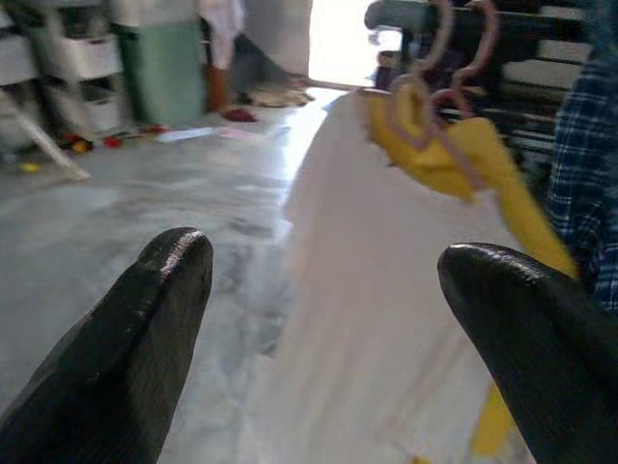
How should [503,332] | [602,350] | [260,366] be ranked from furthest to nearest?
[260,366], [503,332], [602,350]

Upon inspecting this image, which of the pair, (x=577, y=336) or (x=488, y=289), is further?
(x=488, y=289)

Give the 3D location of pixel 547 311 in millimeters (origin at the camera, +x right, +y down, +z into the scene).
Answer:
(41, 14, 68)

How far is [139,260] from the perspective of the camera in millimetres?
80

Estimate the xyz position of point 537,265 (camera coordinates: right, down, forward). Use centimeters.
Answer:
(4.5, 0.7, 7.8)

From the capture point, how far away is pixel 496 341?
0.271 ft

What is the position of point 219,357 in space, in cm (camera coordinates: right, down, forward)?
(-23.4, 31.8, 98.7)

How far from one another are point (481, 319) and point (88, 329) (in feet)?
0.255

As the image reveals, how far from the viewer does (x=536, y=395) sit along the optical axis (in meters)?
0.071

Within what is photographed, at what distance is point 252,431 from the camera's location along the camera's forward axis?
33.91 inches

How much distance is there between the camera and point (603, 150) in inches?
13.37

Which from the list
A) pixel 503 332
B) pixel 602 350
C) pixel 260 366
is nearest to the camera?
pixel 602 350

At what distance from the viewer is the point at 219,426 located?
0.862 meters

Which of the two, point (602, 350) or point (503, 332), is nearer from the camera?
point (602, 350)

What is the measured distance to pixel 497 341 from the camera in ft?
0.270

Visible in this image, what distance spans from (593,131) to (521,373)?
357 mm

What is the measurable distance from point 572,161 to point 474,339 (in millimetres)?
341

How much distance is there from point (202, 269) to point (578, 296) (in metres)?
0.077

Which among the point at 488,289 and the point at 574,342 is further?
the point at 488,289

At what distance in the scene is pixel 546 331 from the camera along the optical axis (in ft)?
0.224

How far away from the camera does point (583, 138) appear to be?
0.347m

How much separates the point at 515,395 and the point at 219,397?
94.2 centimetres
